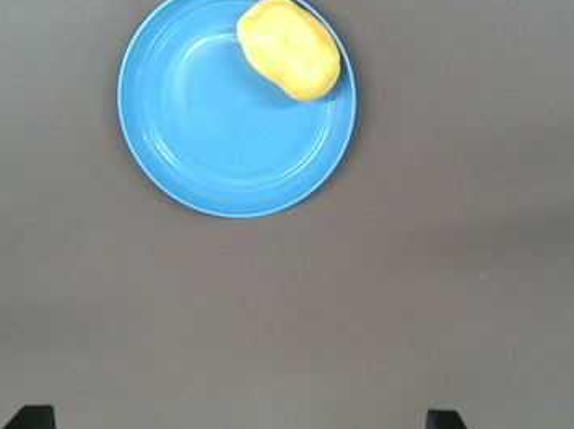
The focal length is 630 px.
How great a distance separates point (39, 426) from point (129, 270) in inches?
18.14

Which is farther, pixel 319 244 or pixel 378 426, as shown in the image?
pixel 378 426

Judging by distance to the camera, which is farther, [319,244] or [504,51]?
[319,244]

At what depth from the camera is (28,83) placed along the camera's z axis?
1.791 feet

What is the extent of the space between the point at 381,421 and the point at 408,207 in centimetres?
22.3

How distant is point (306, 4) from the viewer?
507 millimetres

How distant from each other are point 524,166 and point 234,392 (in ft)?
1.145

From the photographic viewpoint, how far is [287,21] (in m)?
0.481

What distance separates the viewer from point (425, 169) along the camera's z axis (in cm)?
56.1

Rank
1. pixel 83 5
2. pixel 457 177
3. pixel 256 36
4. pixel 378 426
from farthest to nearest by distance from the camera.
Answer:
pixel 378 426 > pixel 457 177 > pixel 83 5 > pixel 256 36

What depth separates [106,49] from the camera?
1.761ft

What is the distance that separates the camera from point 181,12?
1.703 feet

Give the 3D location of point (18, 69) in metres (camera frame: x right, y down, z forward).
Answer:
(-0.234, -0.127, 0.542)

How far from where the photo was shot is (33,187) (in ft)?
1.876

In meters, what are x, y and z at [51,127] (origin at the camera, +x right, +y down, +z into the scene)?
(-0.210, -0.078, 0.556)

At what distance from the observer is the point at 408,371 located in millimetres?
617

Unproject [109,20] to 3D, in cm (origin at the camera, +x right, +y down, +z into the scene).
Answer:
(-15.1, -16.6, 53.0)

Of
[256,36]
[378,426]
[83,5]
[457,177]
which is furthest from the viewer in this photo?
[378,426]

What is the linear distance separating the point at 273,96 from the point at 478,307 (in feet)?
0.907

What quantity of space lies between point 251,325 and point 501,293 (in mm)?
239

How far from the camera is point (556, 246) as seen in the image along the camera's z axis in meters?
0.579

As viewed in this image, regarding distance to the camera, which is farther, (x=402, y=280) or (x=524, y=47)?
(x=402, y=280)

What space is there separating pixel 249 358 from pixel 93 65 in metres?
0.308
